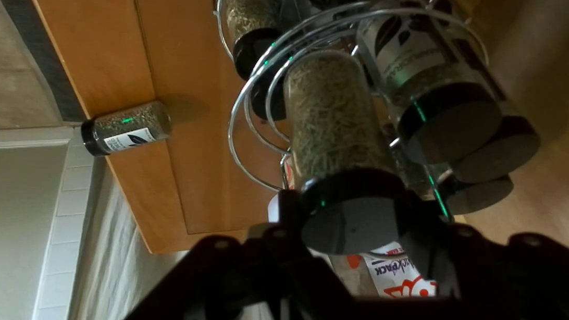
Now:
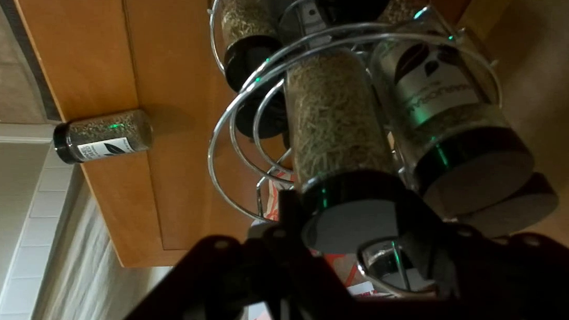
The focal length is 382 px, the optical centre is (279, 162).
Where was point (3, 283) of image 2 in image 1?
[39, 279]
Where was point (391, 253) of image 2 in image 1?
hidden
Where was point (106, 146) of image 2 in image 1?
[130, 137]
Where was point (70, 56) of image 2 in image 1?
[90, 56]
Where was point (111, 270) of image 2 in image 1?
[139, 259]
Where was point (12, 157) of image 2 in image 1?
[33, 160]
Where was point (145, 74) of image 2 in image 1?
[160, 67]
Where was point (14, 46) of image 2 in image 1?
[25, 53]
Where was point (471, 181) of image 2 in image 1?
[459, 132]
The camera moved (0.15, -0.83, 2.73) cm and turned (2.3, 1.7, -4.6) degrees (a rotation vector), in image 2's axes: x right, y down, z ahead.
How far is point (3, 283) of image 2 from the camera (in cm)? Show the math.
Match in image 1: (39, 279)
Lens distortion: small
Without the rotation = (39, 279) rotated by (-2.3, -1.7, 4.6) degrees = (10, 278)
Parallax in x = 10 − 3 = 7 px, too small to triangulate
Depth ≈ 122.4 cm
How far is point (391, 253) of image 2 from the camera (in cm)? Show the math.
Match in image 1: hidden, so can't triangulate
Depth ≈ 23.8 cm
